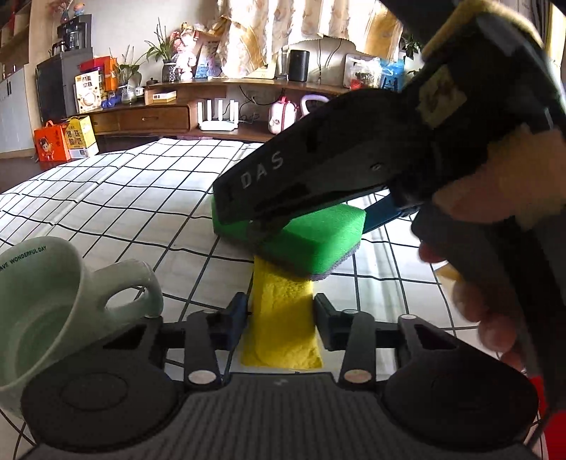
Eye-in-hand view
From where the picture was taken, the surface at x=191, y=116 is about 1.4 m away.
From the camera's viewpoint, the farther of the surface at x=223, y=250 and the surface at x=153, y=85 is the surface at x=153, y=85.
The estimated depth of the surface at x=260, y=14 from the camera is 1.1 m.
In this image, the depth of the surface at x=104, y=88 is roughly 1.5 m.
The depth at the surface at x=348, y=55 is 1.3 m.
